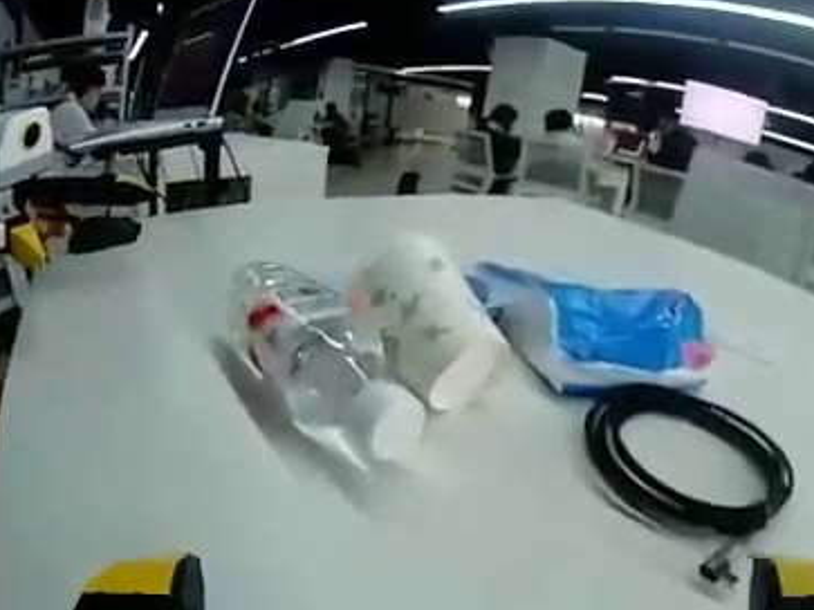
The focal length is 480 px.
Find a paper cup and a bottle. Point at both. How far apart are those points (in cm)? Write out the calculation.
Paper cup: at (447, 348), depth ≈ 23.8 cm
Bottle: at (297, 333), depth ≈ 22.8 cm
Offset across the image ≈ 7.6 cm
Depth offset = 23.8 - 22.8 = 1.0 cm
Distance = √(offset across the image² + depth offset²) = √(7.6² + 1.0²) = 7.7 cm
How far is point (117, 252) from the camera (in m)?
0.451
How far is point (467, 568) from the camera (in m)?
0.184
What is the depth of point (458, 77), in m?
5.141
